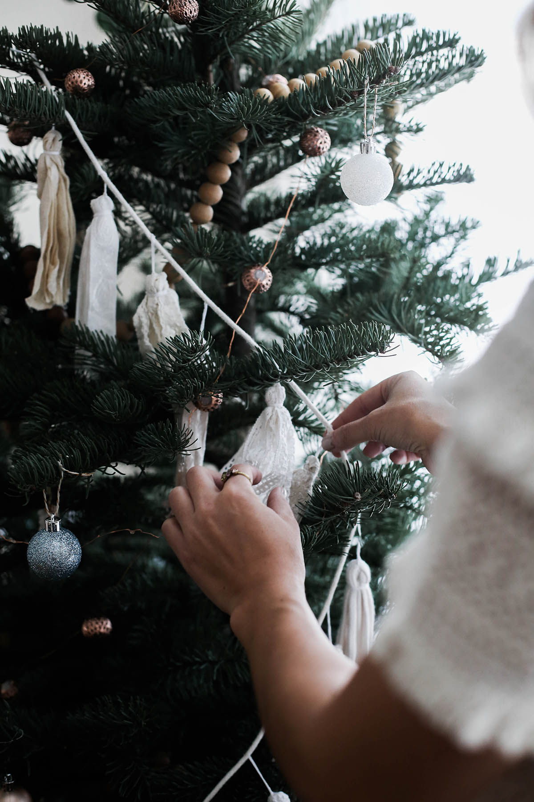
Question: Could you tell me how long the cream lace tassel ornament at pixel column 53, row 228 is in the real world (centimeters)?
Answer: Roughly 14.9 centimetres.

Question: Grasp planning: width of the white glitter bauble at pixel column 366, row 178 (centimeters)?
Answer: That'd be about 4.3 centimetres.

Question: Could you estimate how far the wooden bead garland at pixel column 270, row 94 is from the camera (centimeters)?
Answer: About 69.2 centimetres from the camera.

